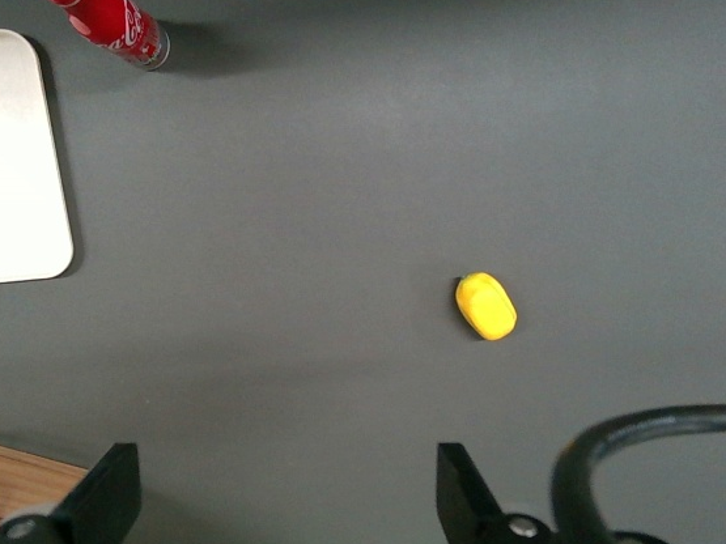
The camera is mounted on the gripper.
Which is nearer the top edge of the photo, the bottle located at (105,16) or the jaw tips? The bottle located at (105,16) is closer to the top edge than the jaw tips.
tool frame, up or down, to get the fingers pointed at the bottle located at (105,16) The gripper should go up.
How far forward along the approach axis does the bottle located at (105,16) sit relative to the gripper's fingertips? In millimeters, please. 288 millimeters along the approach axis.
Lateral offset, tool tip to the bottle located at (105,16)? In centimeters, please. Should be 16.3 centimeters left.
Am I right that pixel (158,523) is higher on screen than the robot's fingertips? No.
